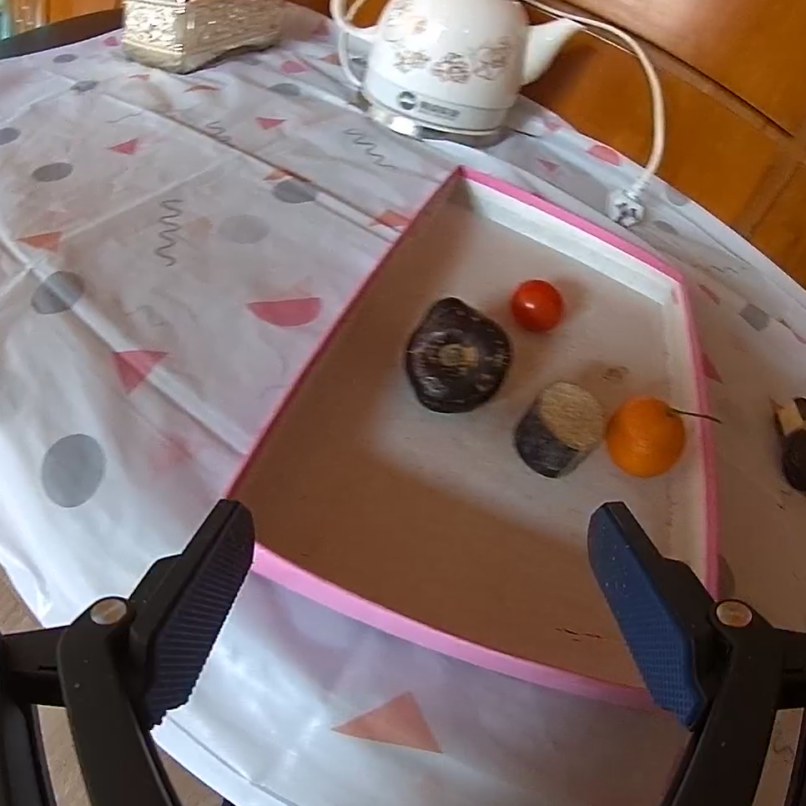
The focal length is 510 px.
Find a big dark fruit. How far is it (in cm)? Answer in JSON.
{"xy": [458, 355], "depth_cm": 21.9}
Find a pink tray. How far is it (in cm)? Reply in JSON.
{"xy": [696, 362], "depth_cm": 27.3}
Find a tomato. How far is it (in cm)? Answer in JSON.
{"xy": [537, 305], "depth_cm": 27.1}
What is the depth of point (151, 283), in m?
0.234
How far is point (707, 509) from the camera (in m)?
0.201
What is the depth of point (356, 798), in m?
0.123
